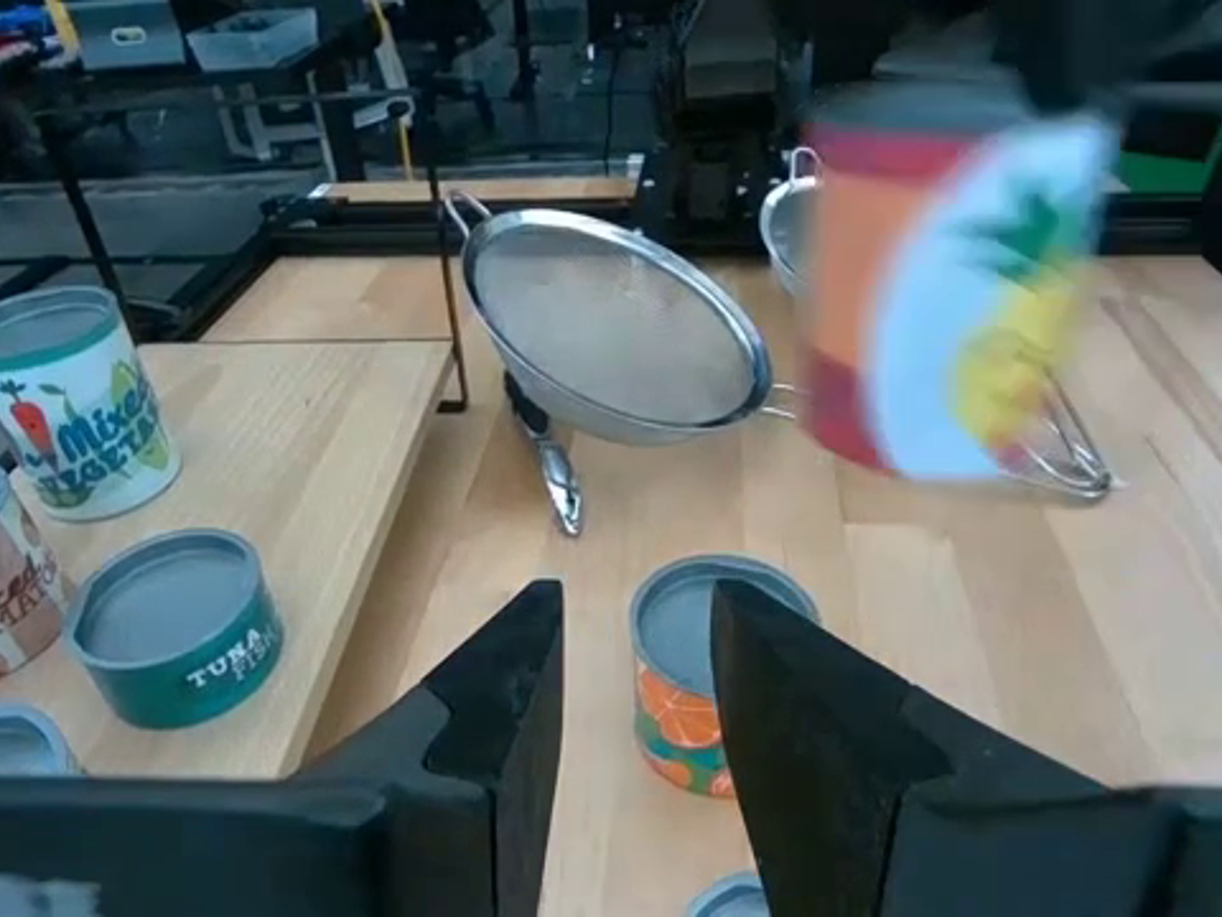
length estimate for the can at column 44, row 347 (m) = 0.101
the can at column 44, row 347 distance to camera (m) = 0.330
